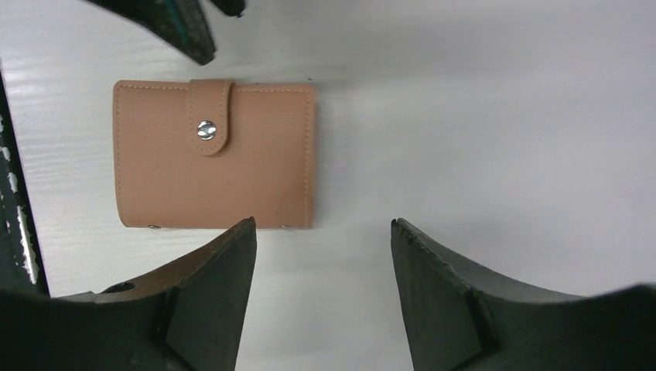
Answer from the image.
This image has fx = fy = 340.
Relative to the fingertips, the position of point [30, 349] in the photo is lower.
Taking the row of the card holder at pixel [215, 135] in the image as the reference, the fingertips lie below it.
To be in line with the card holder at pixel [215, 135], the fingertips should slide 5 cm to the left.
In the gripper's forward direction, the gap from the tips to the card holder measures 5 cm.
